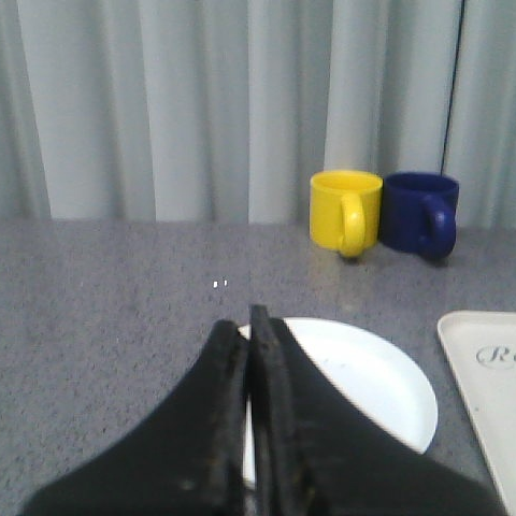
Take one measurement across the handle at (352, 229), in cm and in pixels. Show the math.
Physical size ≈ 7.2 cm
Opposite edges: (351, 257), (354, 195)
Apparent size = √((354 − 351)² + (257 − 195)²) = 62 px
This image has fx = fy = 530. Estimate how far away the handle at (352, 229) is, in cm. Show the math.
Depth = focal length × physical size ÷ apparent size = 530 × 7.2 ÷ 62 = 61.5 cm
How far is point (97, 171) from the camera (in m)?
0.747
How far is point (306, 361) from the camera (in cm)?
9.7
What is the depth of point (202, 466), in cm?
6.5
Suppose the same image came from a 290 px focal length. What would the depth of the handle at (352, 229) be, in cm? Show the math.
Depth = focal length × physical size ÷ apparent size = 290 × 7.2 ÷ 62 = 33.7 cm
